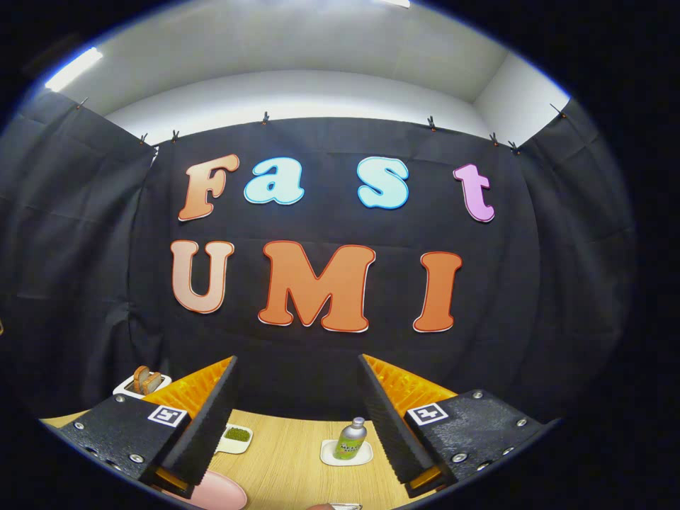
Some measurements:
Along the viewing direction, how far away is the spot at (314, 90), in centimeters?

90.5 cm.

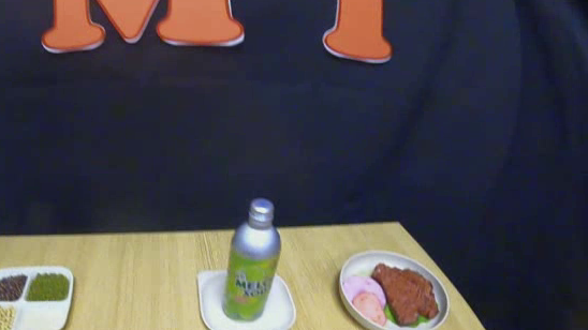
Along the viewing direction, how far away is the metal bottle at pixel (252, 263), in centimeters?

38.5 cm.

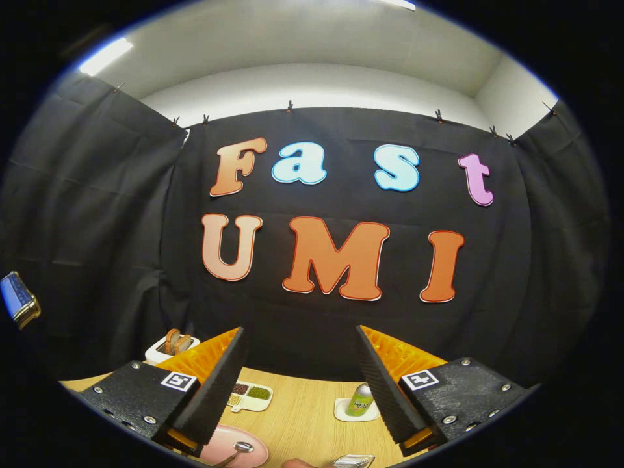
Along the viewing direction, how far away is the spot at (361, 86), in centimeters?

87.8 cm.

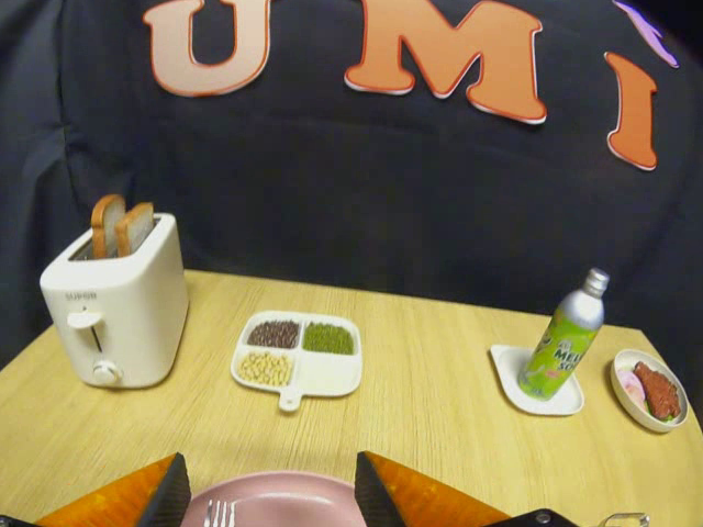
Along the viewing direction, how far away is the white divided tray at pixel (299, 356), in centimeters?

42.7 cm.

